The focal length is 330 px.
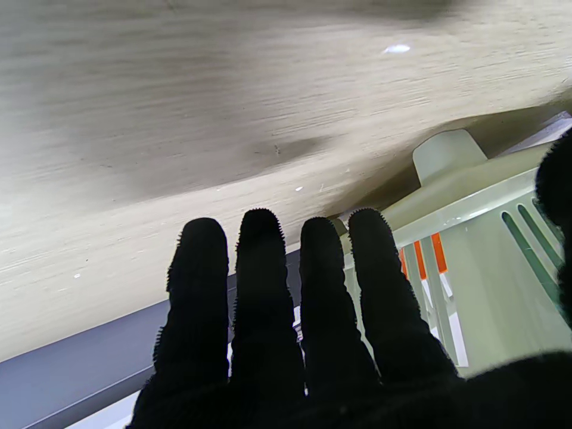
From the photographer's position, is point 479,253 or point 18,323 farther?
point 18,323

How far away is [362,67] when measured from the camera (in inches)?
4.65

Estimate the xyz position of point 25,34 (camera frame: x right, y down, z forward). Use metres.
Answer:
(-0.049, -0.034, 0.066)

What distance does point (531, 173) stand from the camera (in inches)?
7.91

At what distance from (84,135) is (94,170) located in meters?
0.02

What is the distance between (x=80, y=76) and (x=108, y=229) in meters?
0.11

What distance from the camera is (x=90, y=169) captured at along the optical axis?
11.7 centimetres

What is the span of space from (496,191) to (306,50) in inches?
6.29

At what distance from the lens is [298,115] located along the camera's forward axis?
13.4cm

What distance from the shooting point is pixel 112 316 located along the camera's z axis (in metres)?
0.44

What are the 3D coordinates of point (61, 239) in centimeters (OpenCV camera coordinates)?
(-10.3, 1.1, 16.1)

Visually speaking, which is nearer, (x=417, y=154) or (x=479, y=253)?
(x=479, y=253)

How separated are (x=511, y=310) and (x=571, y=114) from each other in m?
0.36

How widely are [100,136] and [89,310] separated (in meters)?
0.31

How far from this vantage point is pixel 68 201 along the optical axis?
13.1 cm

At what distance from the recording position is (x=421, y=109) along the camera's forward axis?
180 mm

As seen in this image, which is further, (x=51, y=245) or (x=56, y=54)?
(x=51, y=245)

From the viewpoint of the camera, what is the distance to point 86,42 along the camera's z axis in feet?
0.24

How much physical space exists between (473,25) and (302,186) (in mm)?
138

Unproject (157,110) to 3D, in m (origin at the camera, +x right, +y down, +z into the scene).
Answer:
(-0.038, -0.031, 0.101)

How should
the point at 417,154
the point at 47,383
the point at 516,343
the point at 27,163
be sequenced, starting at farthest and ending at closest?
1. the point at 47,383
2. the point at 417,154
3. the point at 516,343
4. the point at 27,163

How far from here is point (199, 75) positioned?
0.09 meters

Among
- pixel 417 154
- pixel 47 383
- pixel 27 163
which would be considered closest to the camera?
pixel 27 163
